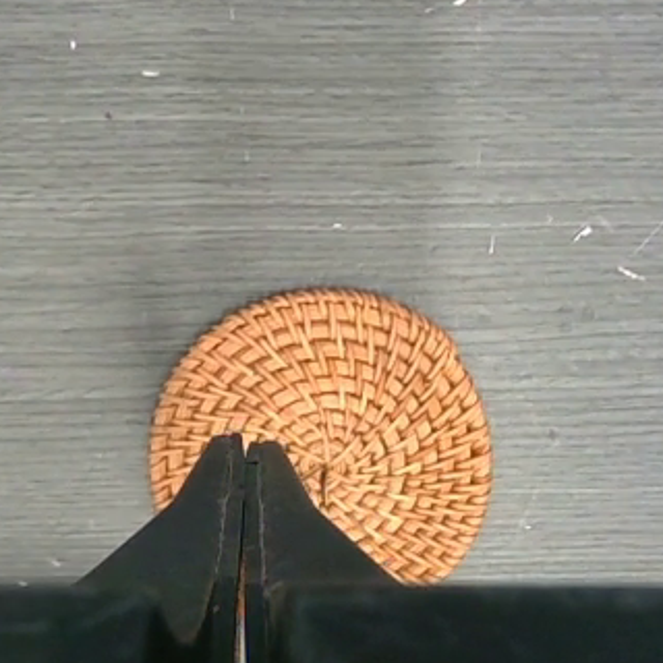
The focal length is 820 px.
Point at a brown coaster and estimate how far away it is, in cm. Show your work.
Position in the image: (338, 376)
Edge pixels: (173, 374), (489, 467)
Size in pixels = √((489 − 173)² + (467 − 374)²) = 329 px
Real size ≈ 9.3 cm
Depth = focal length × real size / size in pixels = 820 × 9.3 / 329 = 23.2 cm
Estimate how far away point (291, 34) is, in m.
0.215
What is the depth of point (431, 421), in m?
0.227
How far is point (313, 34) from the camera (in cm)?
21.5
